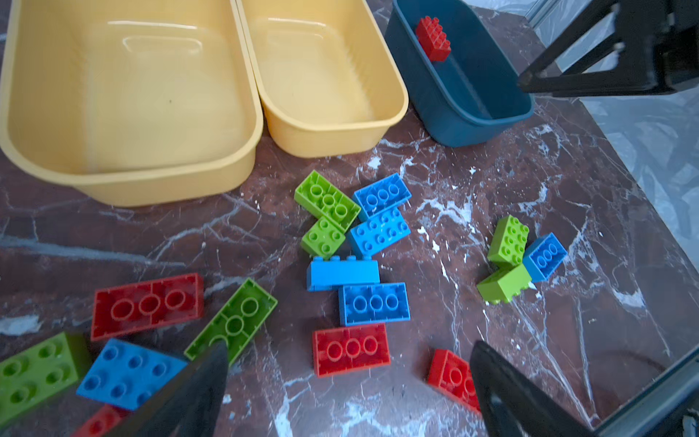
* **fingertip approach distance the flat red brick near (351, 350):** 3.2in
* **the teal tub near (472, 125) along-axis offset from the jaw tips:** 10.3in
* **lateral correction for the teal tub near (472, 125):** right
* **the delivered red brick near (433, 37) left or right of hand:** right
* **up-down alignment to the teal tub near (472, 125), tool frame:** 1.8in up
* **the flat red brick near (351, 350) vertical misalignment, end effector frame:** 4.1in down
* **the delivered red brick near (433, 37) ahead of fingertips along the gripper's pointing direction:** 15.4in
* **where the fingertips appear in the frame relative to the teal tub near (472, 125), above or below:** below
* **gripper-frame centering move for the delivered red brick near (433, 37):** 5.4in right and 5.9in up
